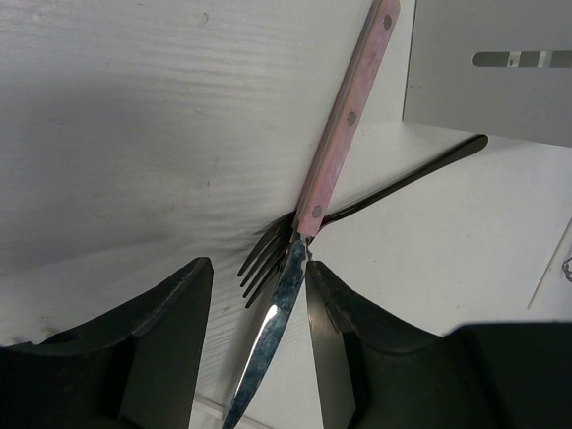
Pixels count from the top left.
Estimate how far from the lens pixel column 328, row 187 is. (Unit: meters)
about 0.186 meters
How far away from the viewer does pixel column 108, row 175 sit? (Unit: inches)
about 5.2 inches
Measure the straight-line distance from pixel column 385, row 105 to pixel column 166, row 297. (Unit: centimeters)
about 15.4 centimeters
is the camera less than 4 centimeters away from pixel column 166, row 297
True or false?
false
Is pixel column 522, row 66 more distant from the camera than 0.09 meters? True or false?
true
